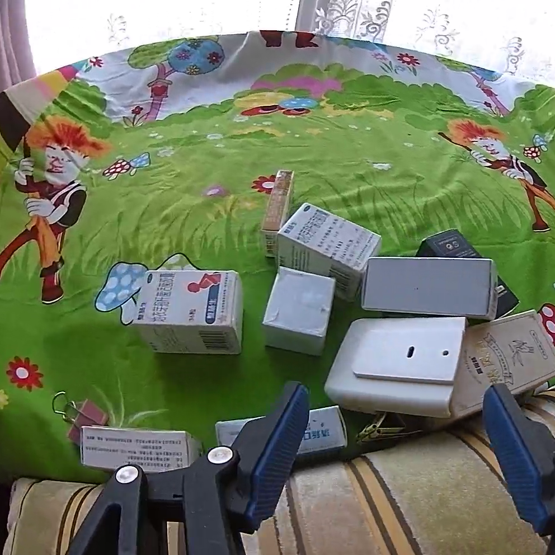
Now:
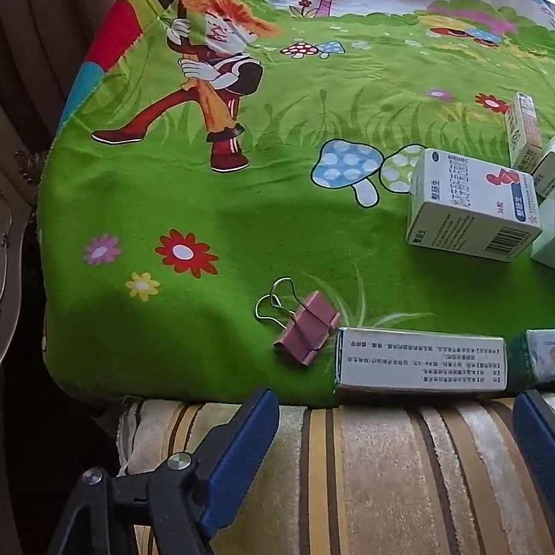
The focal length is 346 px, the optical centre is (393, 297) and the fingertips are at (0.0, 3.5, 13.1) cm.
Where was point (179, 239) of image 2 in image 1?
[20, 362]
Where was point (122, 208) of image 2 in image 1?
out of view
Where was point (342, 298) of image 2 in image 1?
[110, 401]
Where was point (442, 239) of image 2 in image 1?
[169, 346]
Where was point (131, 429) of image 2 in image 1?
[13, 499]
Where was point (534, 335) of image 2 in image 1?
[221, 427]
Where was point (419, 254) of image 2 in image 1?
[162, 359]
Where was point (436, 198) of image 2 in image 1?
[141, 318]
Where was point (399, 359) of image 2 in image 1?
[113, 448]
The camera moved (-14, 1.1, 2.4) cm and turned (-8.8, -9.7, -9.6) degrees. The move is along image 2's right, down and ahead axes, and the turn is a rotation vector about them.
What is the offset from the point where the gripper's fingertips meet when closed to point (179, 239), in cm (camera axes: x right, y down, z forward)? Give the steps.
Same point in image 1: (20, 362)
Lens distortion: too large to triangulate
Depth ≈ 16.1 cm
Right of the camera ≈ -11.8 cm
Down from the camera ≈ -3.2 cm
Offset = (right, down, depth) - fingertips = (-11.8, -3.2, 16.1) - (0.0, 3.5, 13.1) = (-11.8, -6.7, 3.0) cm
Between the fingers? no
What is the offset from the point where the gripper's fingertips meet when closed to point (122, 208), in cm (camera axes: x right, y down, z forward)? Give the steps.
Same point in image 1: out of view, so can't triangulate
Depth ≈ 14.3 cm
Right of the camera ≈ -15.0 cm
Down from the camera ≈ -4.9 cm
Offset = (right, down, depth) - fingertips = (-15.0, -4.9, 14.3) - (0.0, 3.5, 13.1) = (-15.0, -8.4, 1.2) cm
Between the fingers? no
